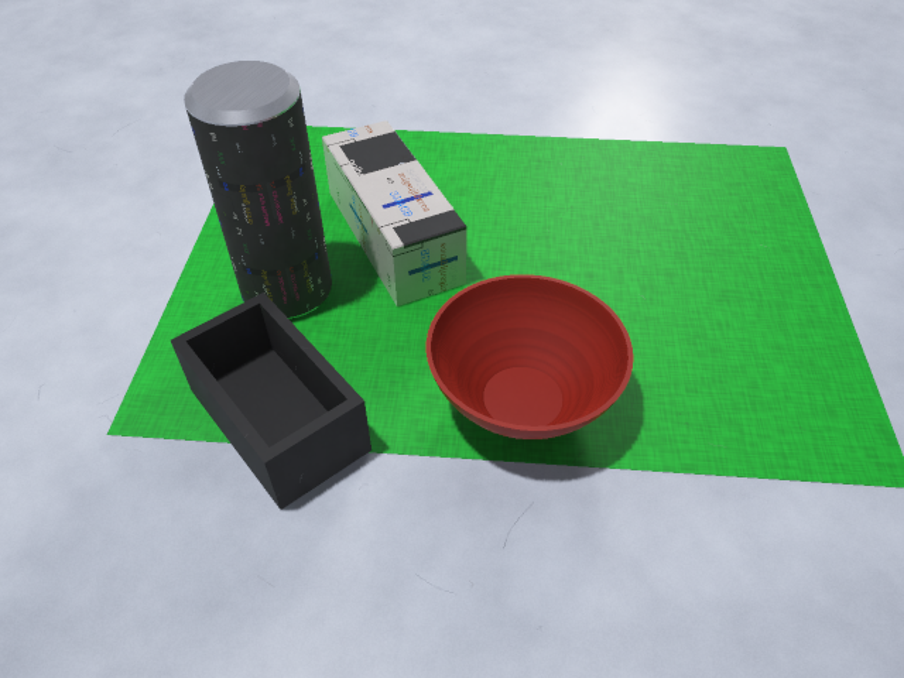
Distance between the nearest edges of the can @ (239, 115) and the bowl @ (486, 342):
81 millimeters
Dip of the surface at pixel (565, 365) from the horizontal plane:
49°
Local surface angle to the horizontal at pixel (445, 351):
61°
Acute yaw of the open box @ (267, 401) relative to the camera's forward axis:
40°
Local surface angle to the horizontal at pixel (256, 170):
90°
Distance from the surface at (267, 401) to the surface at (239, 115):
142 millimeters
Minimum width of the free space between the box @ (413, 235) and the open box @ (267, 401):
69 millimeters
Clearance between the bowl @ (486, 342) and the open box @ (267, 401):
33 millimeters
